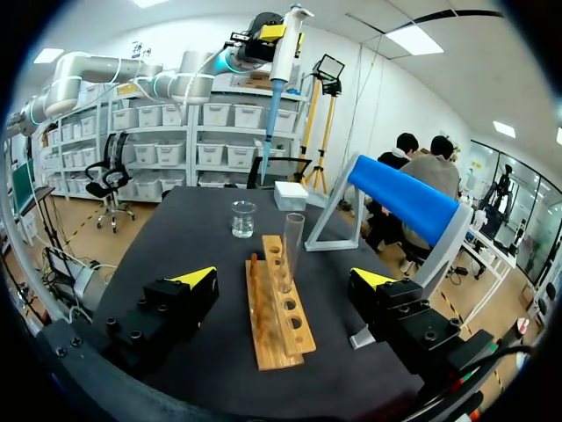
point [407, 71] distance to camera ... 2.1 meters
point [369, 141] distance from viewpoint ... 2.6 meters
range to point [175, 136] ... 1.9 meters
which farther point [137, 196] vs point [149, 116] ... point [137, 196]
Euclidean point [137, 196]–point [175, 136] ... 0.9 meters
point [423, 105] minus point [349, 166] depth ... 2.0 meters
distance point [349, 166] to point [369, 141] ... 2.7 meters
